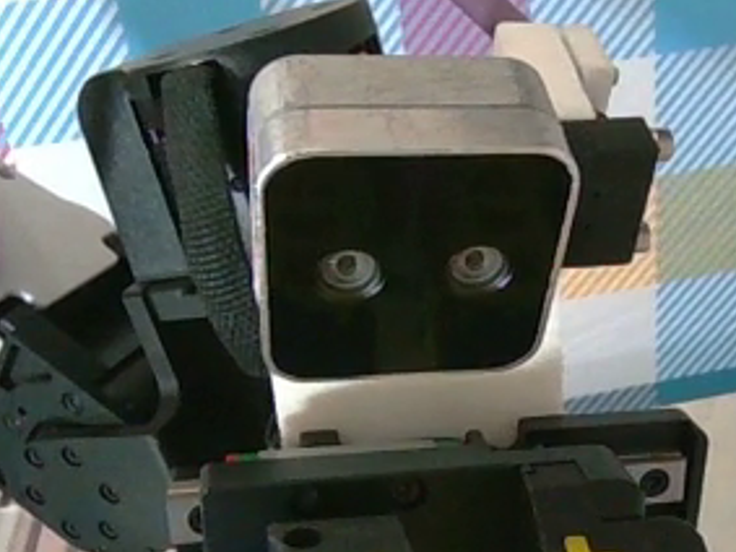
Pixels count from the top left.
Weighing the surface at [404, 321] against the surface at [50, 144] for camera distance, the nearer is the surface at [404, 321].
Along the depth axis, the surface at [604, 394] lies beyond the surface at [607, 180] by 68.2cm.
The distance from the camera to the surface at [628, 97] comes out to 72.9cm.
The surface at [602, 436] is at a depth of 18.4cm.
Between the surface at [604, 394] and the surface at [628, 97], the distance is 24.1cm.
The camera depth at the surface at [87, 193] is 71.8cm.
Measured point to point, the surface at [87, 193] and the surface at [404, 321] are 60.1cm apart.
